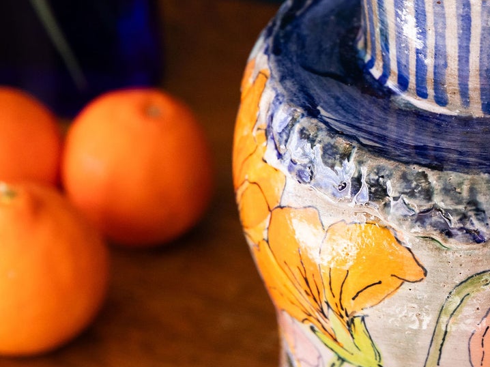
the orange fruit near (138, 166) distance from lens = 0.819 m
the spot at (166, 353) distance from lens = 0.808 m
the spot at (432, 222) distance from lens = 0.618 m
